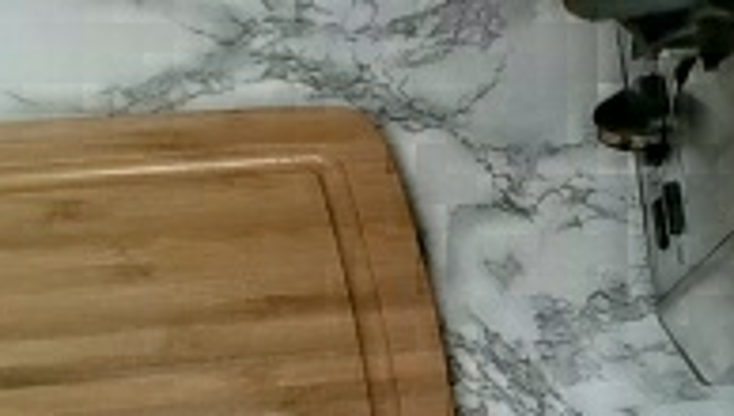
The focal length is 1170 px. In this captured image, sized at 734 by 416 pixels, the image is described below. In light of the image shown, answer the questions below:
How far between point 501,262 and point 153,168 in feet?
0.390

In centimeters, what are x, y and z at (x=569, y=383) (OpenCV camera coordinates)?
(6.7, 5.8, 38.1)

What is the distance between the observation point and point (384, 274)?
0.376 meters

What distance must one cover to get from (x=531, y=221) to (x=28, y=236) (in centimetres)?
16.4

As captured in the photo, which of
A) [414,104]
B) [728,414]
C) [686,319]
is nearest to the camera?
[686,319]

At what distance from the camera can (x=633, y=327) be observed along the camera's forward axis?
0.387m

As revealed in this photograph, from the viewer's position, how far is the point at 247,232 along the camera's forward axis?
1.250 feet

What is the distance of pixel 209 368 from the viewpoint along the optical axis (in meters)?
0.367

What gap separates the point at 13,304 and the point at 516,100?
0.591 feet

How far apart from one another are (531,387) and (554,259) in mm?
45

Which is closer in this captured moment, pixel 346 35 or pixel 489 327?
pixel 489 327

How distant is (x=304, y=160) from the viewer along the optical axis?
0.389 meters

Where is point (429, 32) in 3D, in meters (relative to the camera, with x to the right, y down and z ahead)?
(0.023, -0.063, 0.421)

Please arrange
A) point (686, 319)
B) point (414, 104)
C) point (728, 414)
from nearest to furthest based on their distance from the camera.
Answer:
point (686, 319) < point (728, 414) < point (414, 104)

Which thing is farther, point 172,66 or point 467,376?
point 172,66

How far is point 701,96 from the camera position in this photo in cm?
31.1

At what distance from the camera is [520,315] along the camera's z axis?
1.277 ft

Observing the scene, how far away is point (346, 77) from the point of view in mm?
417

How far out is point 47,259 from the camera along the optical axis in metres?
0.379

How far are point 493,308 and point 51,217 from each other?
146 millimetres

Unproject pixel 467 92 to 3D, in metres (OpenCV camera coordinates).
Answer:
(0.036, -0.041, 0.414)

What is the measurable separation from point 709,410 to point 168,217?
18.8 cm

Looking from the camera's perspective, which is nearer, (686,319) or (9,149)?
(686,319)
